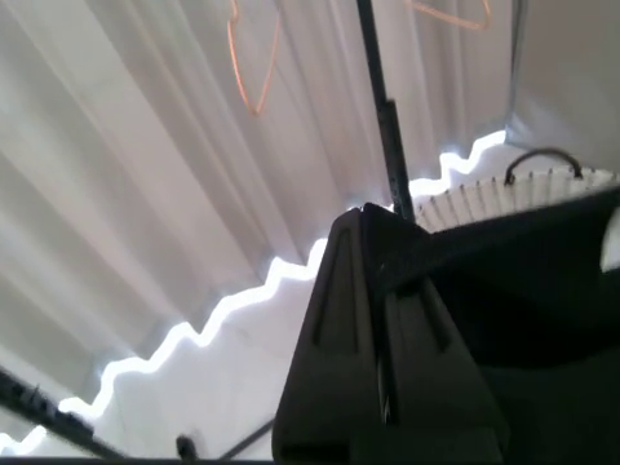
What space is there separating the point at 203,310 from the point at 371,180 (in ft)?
2.439

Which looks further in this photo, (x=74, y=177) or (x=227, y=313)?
(x=227, y=313)

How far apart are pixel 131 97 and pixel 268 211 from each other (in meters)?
0.529

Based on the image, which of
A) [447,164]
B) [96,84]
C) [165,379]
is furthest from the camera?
[447,164]

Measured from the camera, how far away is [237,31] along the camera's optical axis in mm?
1058

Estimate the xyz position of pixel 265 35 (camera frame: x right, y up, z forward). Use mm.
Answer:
(-114, 511, 1092)

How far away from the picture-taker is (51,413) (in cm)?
66.9

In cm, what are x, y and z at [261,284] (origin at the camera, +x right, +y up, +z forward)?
(-16.6, -18.2, 148.0)

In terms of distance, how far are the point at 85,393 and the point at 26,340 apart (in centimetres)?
26.6

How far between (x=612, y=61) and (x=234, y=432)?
5.066 ft

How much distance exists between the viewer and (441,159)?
1.691 metres

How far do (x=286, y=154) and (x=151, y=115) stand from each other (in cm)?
39.8

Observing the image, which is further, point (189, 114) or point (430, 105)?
point (430, 105)

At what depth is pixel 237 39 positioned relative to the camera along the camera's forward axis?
106.8 cm

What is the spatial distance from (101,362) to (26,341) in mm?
253

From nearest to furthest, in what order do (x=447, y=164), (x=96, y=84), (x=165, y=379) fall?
1. (x=96, y=84)
2. (x=165, y=379)
3. (x=447, y=164)

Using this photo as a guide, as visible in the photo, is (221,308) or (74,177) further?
(221,308)

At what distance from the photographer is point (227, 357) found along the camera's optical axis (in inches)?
51.65

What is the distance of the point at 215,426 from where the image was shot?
3.829ft

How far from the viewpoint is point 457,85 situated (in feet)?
5.025

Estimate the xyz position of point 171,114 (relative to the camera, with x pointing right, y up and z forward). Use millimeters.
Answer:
(-355, 305, 1096)

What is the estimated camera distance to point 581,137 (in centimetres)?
141.5

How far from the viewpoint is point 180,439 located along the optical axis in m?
1.145
